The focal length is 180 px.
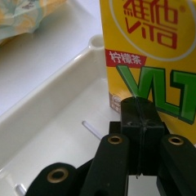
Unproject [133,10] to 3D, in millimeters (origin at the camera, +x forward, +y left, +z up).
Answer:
(63, -13, 32)

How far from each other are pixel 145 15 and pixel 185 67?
0.082 ft

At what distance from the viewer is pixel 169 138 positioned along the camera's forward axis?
2.65 inches

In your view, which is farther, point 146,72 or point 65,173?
point 146,72

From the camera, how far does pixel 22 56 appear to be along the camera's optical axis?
19.2cm

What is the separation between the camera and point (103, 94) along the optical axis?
0.15 meters

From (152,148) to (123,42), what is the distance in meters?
0.05

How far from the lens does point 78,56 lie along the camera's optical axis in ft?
0.44

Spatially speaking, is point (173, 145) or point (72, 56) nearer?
point (173, 145)

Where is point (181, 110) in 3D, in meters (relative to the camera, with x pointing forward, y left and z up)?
(0.077, -0.038, -0.006)

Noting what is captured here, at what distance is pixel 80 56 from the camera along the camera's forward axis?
0.14 m

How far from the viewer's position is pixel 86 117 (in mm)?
147

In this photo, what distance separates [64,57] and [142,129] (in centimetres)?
13.5

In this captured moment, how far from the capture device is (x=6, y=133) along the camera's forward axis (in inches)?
4.91

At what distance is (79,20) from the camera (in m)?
0.21

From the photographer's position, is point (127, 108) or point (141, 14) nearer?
point (141, 14)

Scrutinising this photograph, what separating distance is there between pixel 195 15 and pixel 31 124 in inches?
4.92
